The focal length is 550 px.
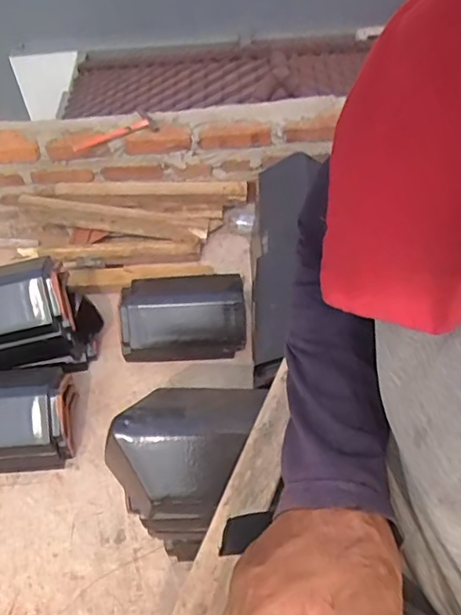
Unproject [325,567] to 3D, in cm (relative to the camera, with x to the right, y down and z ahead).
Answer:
(4.5, 12.4, 26.6)

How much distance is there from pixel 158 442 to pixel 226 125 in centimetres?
110.4

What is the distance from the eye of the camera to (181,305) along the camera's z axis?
4.806 ft

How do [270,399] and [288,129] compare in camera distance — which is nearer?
[270,399]

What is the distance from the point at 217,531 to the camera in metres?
0.78

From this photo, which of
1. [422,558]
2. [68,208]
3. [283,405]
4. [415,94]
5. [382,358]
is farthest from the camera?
[68,208]

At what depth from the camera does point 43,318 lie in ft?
4.35

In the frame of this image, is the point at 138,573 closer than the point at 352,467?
No

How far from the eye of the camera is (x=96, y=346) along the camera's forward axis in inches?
61.48

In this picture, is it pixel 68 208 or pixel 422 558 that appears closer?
pixel 422 558

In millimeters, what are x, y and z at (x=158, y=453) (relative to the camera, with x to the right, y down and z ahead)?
(-125, 250, 936)

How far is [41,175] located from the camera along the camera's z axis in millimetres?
1733

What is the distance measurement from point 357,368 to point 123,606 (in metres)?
1.11

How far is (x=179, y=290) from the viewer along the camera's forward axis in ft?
4.88

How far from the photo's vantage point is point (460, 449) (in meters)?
0.24

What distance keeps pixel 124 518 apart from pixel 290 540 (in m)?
1.13

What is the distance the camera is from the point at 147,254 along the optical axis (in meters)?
1.80

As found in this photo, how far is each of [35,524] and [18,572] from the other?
11.1 centimetres

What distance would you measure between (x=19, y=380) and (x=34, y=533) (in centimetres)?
37.0

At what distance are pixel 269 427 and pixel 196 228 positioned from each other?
1043mm

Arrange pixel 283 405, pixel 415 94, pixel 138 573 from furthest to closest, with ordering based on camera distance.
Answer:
pixel 138 573 → pixel 283 405 → pixel 415 94

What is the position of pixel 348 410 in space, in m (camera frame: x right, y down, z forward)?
(0.069, 0.061, 0.331)

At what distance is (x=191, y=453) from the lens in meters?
0.92
